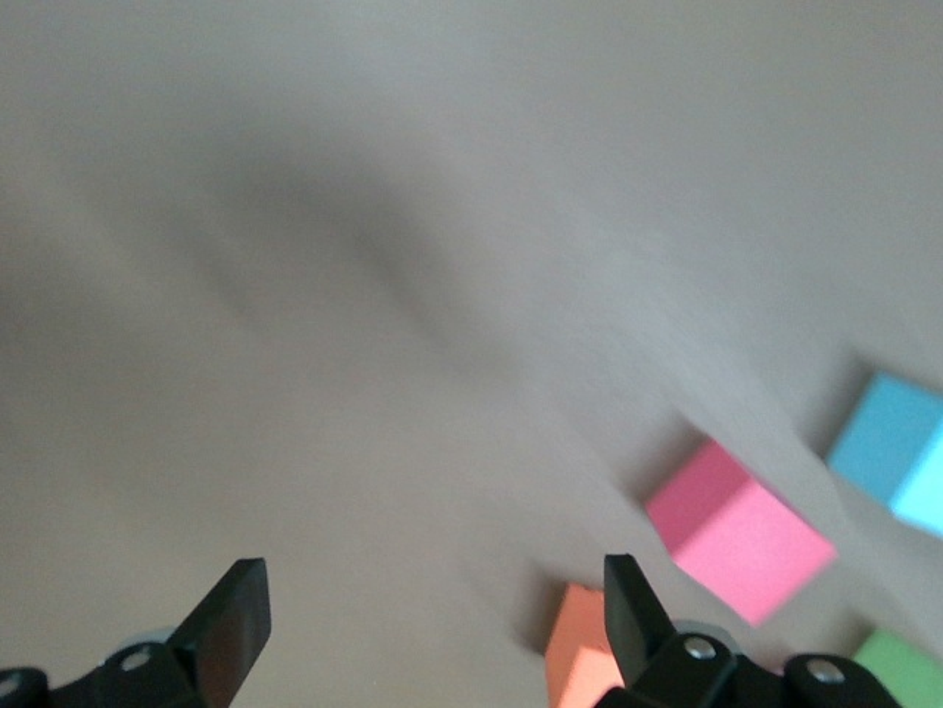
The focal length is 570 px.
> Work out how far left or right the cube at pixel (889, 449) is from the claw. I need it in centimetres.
right by 23.1 centimetres
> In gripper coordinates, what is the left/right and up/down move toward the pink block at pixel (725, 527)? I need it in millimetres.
right by 141 millimetres and down by 43 millimetres
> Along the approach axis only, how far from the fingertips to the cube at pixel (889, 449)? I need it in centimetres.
13.2 centimetres
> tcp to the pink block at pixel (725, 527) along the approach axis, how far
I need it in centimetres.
12.3 centimetres
